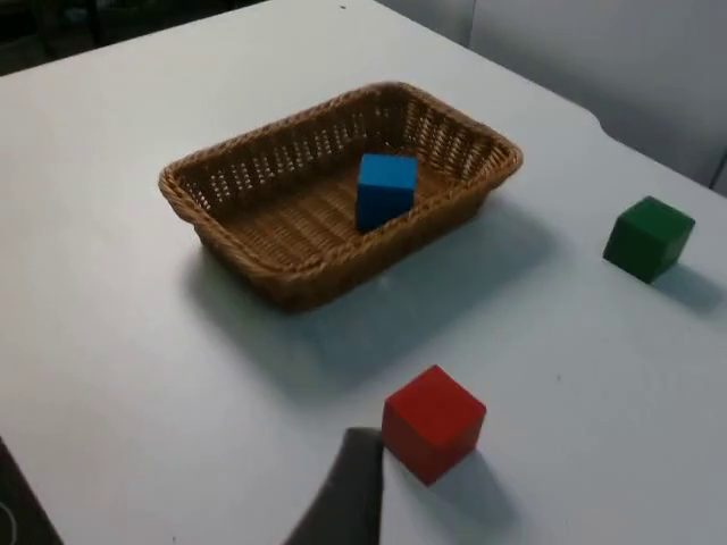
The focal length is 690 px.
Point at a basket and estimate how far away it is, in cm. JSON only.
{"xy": [266, 198], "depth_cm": 67.6}
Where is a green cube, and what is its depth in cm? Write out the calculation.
Pixel: (650, 235)
Opposite edges: (630, 273), (665, 204)
Apparent size = sqrt((665 - 630)^2 + (273 - 204)^2) = 77 px
Physical size: about 6.9 cm
Depth = focal length * physical size / apparent size = 690 * 6.9 / 77 = 61.8 cm
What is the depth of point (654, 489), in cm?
48.0
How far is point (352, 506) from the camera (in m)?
0.088
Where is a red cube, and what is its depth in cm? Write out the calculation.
Pixel: (433, 417)
Opposite edges: (397, 457), (464, 389)
Apparent size = sqrt((464 - 397)^2 + (457 - 389)^2) = 95 px
Physical size: about 6.7 cm
Depth = focal length * physical size / apparent size = 690 * 6.7 / 95 = 48.7 cm
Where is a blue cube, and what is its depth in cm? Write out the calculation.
Pixel: (387, 176)
Opposite edges: (357, 191), (413, 196)
Apparent size = sqrt((413 - 357)^2 + (196 - 191)^2) = 56 px
Physical size: about 5.0 cm
Depth = focal length * physical size / apparent size = 690 * 5.0 / 56 = 61.6 cm
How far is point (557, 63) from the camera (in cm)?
91.0
